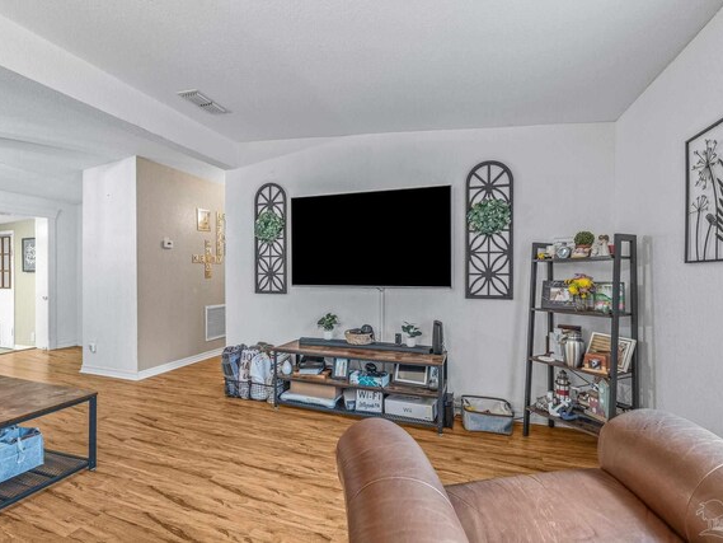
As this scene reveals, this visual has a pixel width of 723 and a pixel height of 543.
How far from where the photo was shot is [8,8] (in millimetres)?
1788

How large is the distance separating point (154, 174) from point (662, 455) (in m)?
4.78

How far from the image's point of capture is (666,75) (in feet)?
7.07

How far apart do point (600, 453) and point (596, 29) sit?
6.27ft

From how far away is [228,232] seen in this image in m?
3.87

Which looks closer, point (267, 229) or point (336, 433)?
point (336, 433)

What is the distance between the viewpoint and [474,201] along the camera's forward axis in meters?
3.07

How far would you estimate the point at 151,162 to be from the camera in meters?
4.23

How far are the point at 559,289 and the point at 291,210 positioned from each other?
2.27m

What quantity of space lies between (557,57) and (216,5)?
178 centimetres

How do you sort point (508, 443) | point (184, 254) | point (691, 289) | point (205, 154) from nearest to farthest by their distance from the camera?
point (691, 289), point (508, 443), point (205, 154), point (184, 254)

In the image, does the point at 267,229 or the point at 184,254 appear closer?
the point at 267,229

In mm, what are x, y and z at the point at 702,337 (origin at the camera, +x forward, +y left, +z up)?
(1836, -1642, -319)

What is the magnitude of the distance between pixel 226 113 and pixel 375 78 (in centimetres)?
127

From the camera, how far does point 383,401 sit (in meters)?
2.97

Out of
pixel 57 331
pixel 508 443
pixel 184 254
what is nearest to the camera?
pixel 508 443

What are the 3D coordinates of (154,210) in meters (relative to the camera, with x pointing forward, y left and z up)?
(4.25, 2.32, 0.68)

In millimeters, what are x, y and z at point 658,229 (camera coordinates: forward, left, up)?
(2236, -1746, 246)

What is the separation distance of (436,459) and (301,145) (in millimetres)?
2809

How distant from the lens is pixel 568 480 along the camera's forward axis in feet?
4.08

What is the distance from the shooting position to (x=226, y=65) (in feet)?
7.32

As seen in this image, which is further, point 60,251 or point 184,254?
point 60,251

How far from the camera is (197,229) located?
193 inches
